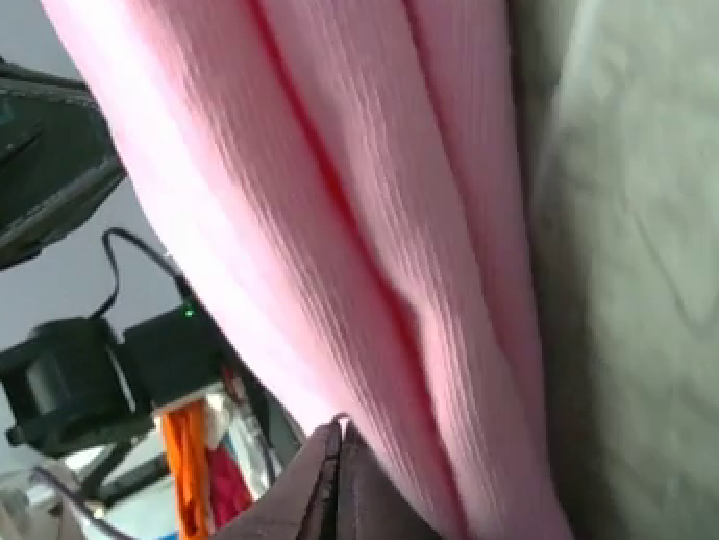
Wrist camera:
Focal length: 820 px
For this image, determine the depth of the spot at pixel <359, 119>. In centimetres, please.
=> Approximately 7.6 centimeters.
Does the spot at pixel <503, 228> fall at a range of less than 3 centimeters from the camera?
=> No.
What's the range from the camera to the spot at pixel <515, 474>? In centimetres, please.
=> Approximately 8.5 centimeters.
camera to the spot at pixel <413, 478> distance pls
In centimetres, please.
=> Approximately 8.9 centimeters.
